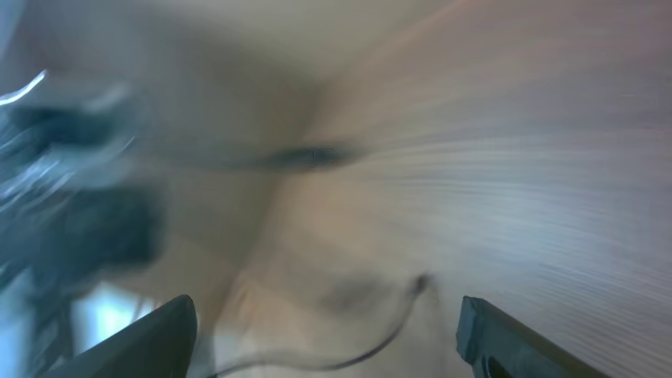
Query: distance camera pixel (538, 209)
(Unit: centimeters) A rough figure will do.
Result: around 24 centimeters
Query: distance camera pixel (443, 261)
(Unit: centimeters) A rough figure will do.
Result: around 30 centimeters
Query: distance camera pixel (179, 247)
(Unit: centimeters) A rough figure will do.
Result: around 92 centimeters
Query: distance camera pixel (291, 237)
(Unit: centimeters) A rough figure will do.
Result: around 71 centimeters
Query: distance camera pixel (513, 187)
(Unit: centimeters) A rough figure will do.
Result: around 26 centimeters
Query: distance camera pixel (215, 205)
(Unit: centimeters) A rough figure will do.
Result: around 95 centimeters
